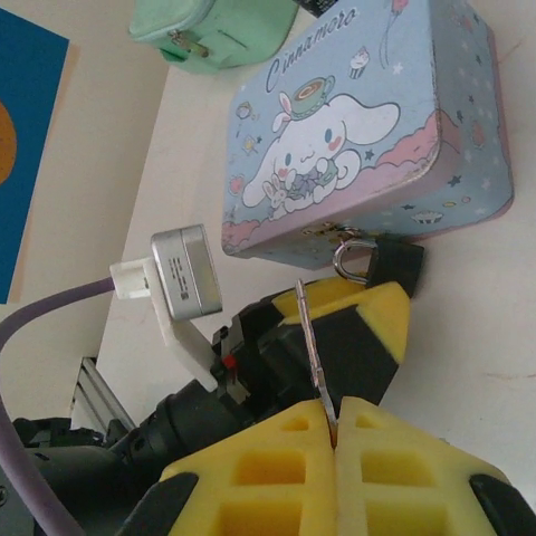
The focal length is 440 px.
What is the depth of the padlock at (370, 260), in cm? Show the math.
Actual span: about 5.1 cm
Edge pixels: (335, 252), (420, 272)
Apparent span = sqrt((420 - 335)^2 + (272 - 252)^2) = 87 px
Distance = focal length * actual span / apparent span = 440 * 5.1 / 87 = 25.8 cm
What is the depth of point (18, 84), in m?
0.62
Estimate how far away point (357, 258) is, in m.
0.30
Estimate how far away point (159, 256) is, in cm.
19.3
